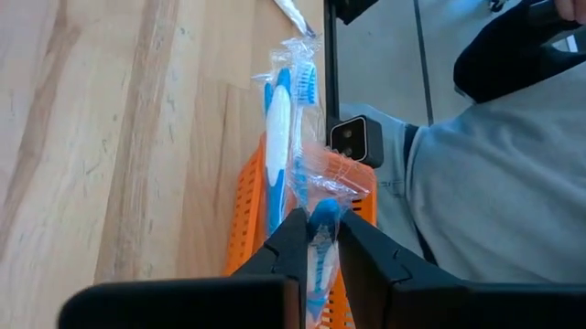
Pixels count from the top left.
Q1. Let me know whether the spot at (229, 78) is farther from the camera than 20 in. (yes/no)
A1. No.

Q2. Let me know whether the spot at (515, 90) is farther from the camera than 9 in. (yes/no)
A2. Yes.

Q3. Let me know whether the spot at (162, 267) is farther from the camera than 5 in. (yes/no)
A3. Yes.

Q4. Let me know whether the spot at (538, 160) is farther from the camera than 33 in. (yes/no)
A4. No.

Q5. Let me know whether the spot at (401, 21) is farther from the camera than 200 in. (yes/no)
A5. No.

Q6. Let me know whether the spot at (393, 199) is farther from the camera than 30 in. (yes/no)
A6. No.

